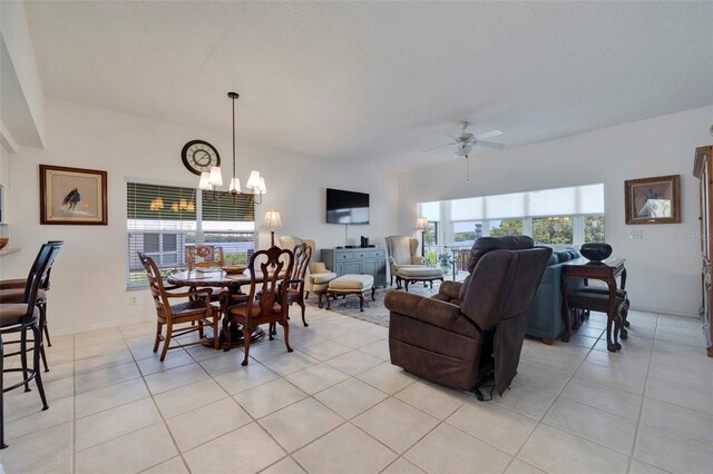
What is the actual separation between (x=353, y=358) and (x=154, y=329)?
2.61m

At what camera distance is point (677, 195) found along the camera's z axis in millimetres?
3990

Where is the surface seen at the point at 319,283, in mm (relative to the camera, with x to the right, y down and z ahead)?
(-601, 744, 4820)

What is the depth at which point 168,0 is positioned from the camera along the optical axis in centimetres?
206

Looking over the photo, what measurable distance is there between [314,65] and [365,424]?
2969 mm

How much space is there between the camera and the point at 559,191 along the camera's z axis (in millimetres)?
5207

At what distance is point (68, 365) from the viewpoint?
2.62 meters

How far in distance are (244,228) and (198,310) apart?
2372mm

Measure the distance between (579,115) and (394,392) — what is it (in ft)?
14.2

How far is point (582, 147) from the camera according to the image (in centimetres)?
480

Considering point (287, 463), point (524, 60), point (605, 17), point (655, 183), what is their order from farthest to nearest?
1. point (655, 183)
2. point (524, 60)
3. point (605, 17)
4. point (287, 463)

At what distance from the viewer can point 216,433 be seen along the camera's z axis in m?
1.72

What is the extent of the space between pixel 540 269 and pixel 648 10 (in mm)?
2031

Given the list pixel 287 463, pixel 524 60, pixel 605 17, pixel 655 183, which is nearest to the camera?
pixel 287 463

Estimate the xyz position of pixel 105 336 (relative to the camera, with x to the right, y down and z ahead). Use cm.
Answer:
(-285, 113, 340)

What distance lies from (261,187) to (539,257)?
276cm

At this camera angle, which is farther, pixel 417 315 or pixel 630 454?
pixel 417 315

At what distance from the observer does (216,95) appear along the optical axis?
342 centimetres

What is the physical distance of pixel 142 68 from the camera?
2.86 metres

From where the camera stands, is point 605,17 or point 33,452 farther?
point 605,17

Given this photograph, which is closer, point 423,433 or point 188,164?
point 423,433

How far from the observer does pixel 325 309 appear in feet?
15.3

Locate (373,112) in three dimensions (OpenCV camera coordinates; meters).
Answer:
(0.23, -1.64, 3.95)
